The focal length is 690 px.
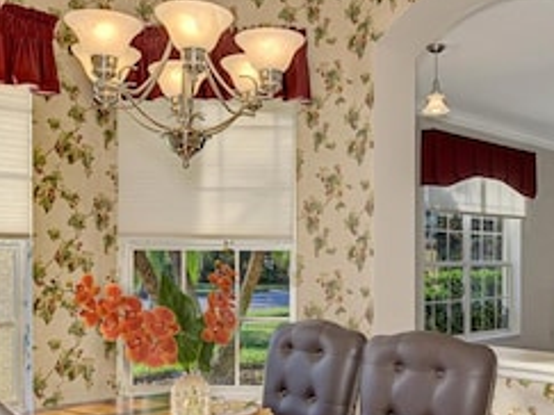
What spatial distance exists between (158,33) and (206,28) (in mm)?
1578

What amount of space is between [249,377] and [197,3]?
220 cm

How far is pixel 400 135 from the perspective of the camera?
3320 millimetres

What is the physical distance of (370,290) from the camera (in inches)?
126

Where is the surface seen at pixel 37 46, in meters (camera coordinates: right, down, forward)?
(-1.05, -0.70, 3.17)

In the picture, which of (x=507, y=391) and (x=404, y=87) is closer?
(x=507, y=391)

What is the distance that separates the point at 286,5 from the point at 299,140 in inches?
25.8

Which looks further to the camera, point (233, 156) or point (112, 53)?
point (233, 156)

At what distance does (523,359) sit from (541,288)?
17.4 ft

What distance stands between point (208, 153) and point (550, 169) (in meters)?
5.64

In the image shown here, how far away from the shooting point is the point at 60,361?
10.7 feet

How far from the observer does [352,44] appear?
3.35m

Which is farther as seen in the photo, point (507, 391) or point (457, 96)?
point (457, 96)

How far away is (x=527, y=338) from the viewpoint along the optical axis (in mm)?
7398

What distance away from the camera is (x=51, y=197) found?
3.26 m

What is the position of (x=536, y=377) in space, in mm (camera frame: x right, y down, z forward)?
(1016, 664, 2599)

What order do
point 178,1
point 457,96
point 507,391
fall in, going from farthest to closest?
point 457,96, point 507,391, point 178,1

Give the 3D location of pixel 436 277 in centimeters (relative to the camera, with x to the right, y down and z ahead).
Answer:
(157, 69, 664)

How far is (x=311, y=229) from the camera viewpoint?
337 cm

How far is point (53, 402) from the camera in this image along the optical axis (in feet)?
10.6

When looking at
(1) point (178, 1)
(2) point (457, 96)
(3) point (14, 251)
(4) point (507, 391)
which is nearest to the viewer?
(1) point (178, 1)

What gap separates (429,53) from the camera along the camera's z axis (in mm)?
4625

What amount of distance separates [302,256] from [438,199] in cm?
358
